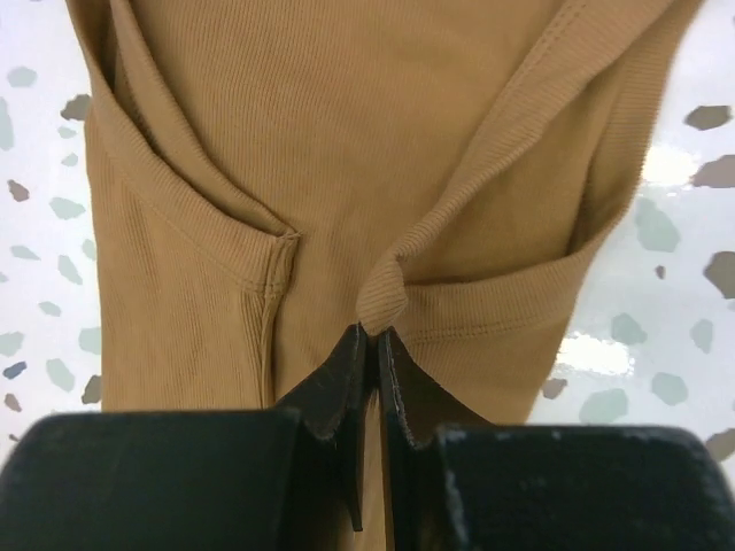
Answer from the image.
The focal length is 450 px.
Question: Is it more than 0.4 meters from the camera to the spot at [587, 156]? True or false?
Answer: false

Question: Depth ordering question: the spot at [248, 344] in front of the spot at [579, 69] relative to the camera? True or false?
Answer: false

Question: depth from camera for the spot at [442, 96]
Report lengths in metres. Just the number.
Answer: 0.163

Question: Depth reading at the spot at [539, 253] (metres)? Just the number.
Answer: 0.166

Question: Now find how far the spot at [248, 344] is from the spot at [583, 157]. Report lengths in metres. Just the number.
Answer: 0.149

